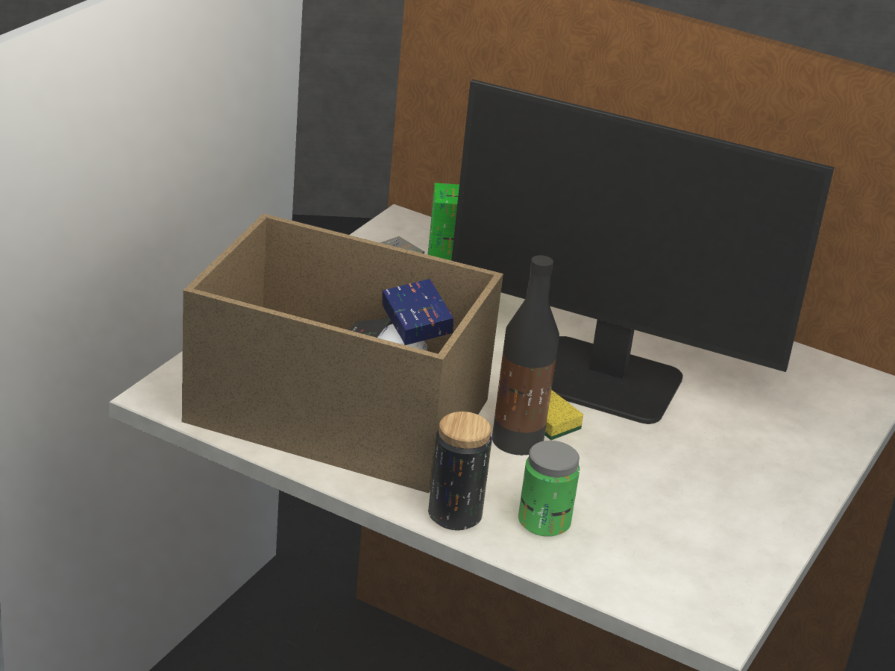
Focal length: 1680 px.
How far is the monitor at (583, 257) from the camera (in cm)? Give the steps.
Physical size ~ 53.8 cm
Edge pixels: (454, 226), (800, 310)
Apparent size = sqrt((800 - 454)**2 + (310 - 226)**2) = 356 px
Depth = focal length * physical size / apparent size = 1680 * 53.8 / 356 = 253.9 cm
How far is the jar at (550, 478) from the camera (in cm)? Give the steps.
Physical size ~ 13.0 cm
Edge pixels: (542, 536), (556, 440)
Apparent size = sqrt((556 - 542)**2 + (536 - 440)**2) = 97 px
Depth = focal length * physical size / apparent size = 1680 * 13.0 / 97 = 225.2 cm
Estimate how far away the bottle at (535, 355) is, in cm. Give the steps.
Physical size ~ 7.4 cm
Edge pixels: (503, 351), (555, 359)
Apparent size = sqrt((555 - 503)**2 + (359 - 351)**2) = 53 px
Depth = focal length * physical size / apparent size = 1680 * 7.4 / 53 = 234.6 cm
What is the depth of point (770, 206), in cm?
237.2
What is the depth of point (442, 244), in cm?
267.6
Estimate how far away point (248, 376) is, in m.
2.340
